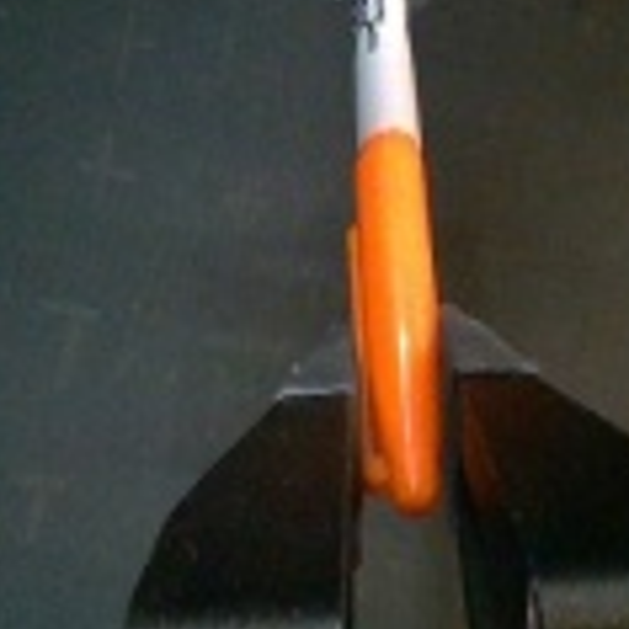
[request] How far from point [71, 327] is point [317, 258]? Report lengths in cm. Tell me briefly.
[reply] Looks like 7.9 cm.
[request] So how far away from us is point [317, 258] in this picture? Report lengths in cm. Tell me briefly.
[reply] 27.8 cm from the camera.
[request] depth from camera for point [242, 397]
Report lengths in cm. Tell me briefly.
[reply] About 26.5 cm.
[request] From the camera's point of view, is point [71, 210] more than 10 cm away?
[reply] yes
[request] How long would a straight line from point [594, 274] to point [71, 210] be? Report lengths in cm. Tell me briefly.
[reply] approx 17.8 cm
